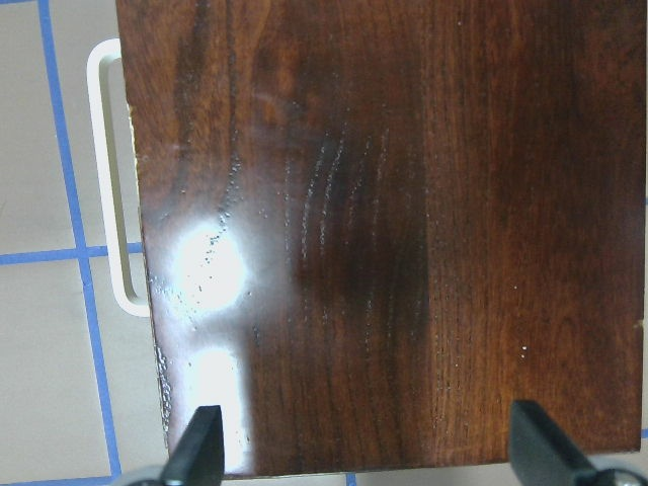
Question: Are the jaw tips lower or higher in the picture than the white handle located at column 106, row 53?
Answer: lower

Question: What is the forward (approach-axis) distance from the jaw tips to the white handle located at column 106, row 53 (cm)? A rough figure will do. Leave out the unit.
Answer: 13

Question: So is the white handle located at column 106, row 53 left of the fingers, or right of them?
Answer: left

